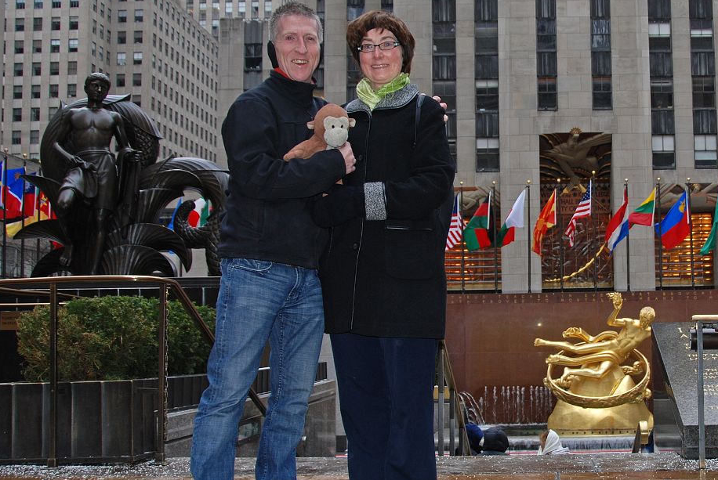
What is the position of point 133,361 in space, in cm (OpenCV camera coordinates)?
(-165, 89, 651)

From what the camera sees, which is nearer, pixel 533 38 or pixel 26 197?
pixel 26 197

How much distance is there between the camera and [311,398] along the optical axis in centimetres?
987

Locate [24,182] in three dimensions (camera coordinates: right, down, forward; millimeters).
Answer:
(-11329, -1960, 30436)

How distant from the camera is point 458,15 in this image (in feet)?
152

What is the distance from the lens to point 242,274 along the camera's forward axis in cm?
386

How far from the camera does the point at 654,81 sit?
45954 millimetres

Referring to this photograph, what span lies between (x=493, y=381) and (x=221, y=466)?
2345 centimetres

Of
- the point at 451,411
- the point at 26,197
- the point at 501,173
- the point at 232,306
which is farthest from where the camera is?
the point at 501,173

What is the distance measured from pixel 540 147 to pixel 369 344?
1636 inches

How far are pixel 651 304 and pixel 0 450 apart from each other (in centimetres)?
2373

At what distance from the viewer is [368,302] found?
383cm

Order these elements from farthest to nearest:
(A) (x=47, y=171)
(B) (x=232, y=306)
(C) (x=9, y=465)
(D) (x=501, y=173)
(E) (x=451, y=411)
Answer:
(D) (x=501, y=173), (A) (x=47, y=171), (E) (x=451, y=411), (C) (x=9, y=465), (B) (x=232, y=306)

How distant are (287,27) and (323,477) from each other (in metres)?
2.67

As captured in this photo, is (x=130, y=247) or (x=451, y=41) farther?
(x=451, y=41)

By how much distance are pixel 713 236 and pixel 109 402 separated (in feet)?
95.2

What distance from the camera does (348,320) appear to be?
388 centimetres

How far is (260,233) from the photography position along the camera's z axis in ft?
12.7

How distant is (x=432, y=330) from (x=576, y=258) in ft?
135

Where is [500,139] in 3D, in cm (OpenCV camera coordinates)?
(724, -513, 4473)

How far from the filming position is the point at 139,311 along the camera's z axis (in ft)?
21.9

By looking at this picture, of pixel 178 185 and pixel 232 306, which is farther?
pixel 178 185

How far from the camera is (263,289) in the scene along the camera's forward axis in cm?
386
